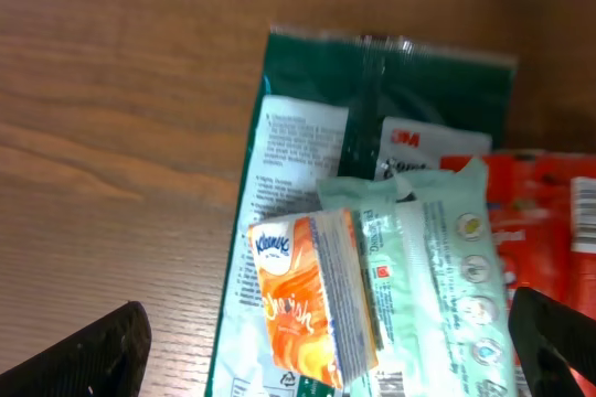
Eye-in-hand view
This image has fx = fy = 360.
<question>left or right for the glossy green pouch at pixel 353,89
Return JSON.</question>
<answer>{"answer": "right"}</answer>
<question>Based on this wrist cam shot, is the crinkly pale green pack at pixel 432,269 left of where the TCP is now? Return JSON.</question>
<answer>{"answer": false}</answer>
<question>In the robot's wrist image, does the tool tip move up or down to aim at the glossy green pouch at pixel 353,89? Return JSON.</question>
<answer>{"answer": "up"}</answer>
